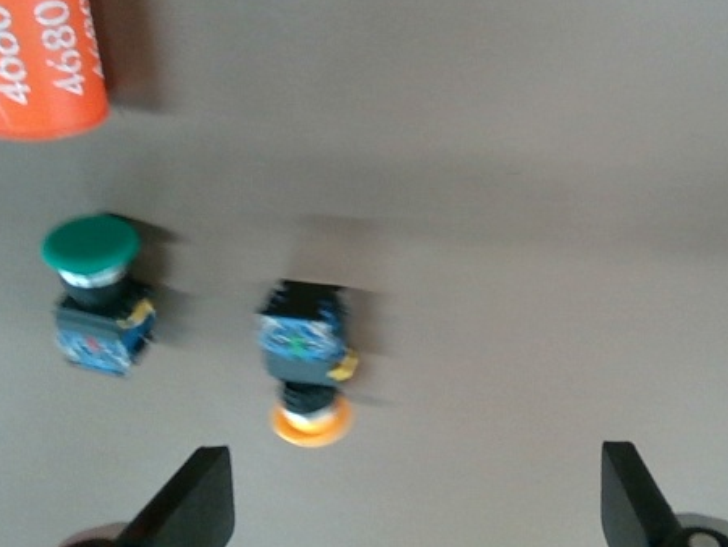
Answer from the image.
Reading this photo right to left, which comes first, the green button at (93,250) or the yellow-orange button at (306,361)?

the yellow-orange button

Would pulling the yellow-orange button at (306,361) toward the green button at (93,250) mean dragging it to the right in the image?

no

